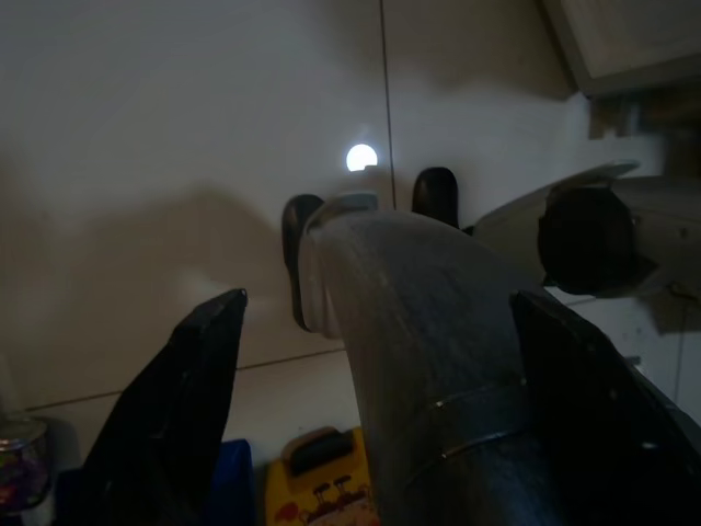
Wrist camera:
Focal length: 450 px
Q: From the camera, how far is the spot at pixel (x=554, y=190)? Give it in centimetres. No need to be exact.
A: 32 centimetres.
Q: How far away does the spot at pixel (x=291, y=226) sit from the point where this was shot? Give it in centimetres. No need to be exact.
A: 58 centimetres.
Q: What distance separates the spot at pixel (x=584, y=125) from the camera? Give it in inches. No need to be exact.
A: 25 inches.
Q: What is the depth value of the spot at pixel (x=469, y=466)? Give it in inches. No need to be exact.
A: 4 inches.
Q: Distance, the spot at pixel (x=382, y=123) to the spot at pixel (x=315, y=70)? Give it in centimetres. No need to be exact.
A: 11 centimetres.
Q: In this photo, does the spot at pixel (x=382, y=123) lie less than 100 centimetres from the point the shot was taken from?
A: Yes.
